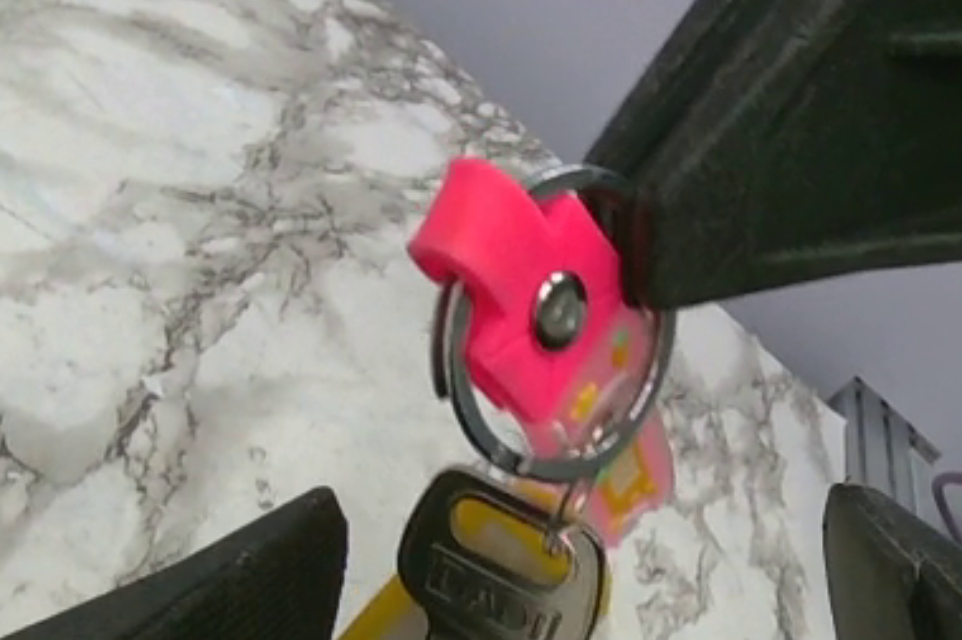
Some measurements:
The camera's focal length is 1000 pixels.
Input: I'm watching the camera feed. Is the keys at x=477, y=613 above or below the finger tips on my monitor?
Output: Below.
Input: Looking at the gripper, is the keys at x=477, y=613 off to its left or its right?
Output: Left.
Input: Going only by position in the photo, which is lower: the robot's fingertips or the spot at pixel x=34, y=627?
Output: The spot at pixel x=34, y=627.
